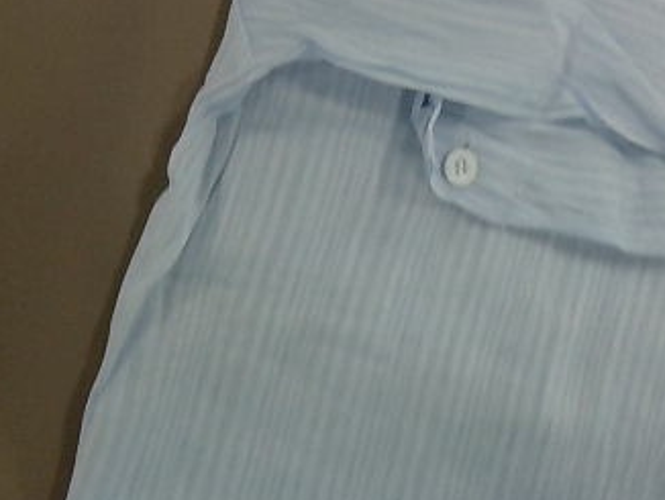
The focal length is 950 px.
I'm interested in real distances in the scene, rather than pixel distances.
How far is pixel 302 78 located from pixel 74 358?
11.9 centimetres

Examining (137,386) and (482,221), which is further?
(482,221)

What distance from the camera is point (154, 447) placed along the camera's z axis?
29.8 cm

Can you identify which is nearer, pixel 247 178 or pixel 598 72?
pixel 247 178

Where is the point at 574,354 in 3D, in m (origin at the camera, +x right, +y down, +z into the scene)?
(0.085, 0.036, 0.330)

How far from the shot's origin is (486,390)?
1.055 ft

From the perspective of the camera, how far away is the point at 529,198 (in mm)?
332

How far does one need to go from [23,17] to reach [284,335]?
0.435 feet

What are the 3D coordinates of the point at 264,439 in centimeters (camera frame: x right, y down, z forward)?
(-2.2, 6.1, 30.5)

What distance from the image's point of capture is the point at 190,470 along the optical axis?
11.76 inches

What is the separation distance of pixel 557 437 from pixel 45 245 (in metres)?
0.182

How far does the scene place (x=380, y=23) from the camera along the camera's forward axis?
33.1 centimetres

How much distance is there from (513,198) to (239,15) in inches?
4.43

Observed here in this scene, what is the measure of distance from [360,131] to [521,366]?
0.321ft

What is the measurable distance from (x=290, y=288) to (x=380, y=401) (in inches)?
1.88

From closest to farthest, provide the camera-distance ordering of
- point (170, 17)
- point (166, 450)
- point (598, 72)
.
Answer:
1. point (166, 450)
2. point (170, 17)
3. point (598, 72)

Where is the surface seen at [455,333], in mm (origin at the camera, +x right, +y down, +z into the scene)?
(42, 29, 323)

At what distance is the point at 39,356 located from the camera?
29.6 centimetres

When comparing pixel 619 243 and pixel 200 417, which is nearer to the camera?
pixel 200 417

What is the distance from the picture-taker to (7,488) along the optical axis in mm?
289

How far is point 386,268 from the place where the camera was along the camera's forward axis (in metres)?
0.321

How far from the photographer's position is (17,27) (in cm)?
30.8

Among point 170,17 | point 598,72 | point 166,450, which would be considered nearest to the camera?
point 166,450
